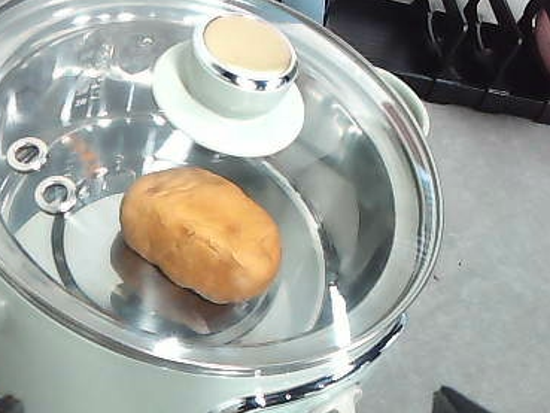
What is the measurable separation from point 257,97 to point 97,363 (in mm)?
125

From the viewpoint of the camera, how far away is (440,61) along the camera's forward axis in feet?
2.075

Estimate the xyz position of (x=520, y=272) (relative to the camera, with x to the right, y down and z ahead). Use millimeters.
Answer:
(195, 53, 548)

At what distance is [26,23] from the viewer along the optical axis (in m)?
0.339

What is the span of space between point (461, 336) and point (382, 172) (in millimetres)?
171

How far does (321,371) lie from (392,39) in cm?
46.4

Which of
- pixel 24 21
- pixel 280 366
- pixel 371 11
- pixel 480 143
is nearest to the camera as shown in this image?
pixel 280 366

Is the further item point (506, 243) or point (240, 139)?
point (506, 243)

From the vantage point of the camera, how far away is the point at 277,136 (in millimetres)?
296

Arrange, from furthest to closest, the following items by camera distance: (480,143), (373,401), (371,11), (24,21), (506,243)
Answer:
(371,11) > (480,143) > (506,243) > (373,401) > (24,21)

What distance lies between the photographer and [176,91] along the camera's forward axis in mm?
293

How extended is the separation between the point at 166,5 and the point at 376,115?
13.4 centimetres

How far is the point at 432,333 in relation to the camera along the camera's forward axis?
48.2cm

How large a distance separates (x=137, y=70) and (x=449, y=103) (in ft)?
1.154

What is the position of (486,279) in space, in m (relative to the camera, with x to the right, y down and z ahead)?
(0.163, 0.057, 0.532)

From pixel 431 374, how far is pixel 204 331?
0.170m

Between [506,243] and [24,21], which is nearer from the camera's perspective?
[24,21]

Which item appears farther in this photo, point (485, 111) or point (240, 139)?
point (485, 111)

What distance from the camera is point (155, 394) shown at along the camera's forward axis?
0.268 meters

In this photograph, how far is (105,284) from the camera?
0.386 m

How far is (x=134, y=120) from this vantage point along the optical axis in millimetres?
422

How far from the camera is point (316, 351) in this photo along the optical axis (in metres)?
0.286

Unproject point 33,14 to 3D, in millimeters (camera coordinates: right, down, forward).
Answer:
(-121, -96, 342)
